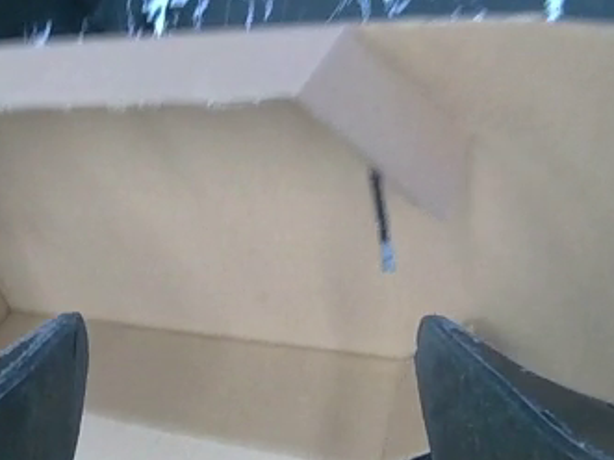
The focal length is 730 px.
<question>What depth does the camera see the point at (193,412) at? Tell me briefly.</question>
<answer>Approximately 377 mm.</answer>
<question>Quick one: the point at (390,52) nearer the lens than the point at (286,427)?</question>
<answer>yes</answer>
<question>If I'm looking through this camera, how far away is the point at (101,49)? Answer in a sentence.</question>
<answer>It's 274 mm away.</answer>
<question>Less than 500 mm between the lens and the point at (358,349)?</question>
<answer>yes</answer>
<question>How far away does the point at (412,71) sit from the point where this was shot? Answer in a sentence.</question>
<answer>The camera is 258 mm from the point at (412,71).</answer>
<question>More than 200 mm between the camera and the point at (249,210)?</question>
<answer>yes</answer>
